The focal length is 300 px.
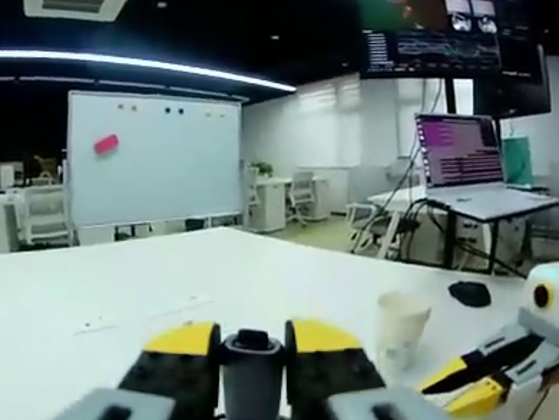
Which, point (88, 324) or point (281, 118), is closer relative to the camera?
point (88, 324)

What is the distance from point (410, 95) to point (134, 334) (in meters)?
5.091

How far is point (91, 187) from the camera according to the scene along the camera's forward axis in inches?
43.38

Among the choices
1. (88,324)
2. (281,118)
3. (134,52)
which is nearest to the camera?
(88,324)

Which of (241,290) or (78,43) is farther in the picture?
(78,43)

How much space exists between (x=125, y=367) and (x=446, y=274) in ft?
2.287

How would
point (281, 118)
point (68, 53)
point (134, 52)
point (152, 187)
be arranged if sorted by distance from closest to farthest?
point (152, 187)
point (68, 53)
point (134, 52)
point (281, 118)

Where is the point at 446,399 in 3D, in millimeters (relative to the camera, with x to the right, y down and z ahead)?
(206, 234, 270)

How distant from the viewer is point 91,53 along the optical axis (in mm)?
2921

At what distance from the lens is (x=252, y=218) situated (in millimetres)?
4344

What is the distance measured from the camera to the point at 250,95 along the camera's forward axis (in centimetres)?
630.0

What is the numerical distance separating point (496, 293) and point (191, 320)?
619mm

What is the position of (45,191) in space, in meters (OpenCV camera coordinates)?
(-2.447, -0.124, 2.465)

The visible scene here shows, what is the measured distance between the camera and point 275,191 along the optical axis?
4.353 m

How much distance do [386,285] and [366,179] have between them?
244.6 centimetres

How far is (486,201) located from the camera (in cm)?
64.2

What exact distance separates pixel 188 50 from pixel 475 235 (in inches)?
165.20

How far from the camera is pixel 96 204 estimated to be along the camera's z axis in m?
1.129

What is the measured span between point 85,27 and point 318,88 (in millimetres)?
4413

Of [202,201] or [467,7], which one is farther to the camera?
[202,201]

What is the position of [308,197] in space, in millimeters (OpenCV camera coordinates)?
(496, -213, 5064)

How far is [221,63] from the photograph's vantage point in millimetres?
4419

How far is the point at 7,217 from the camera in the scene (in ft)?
6.879
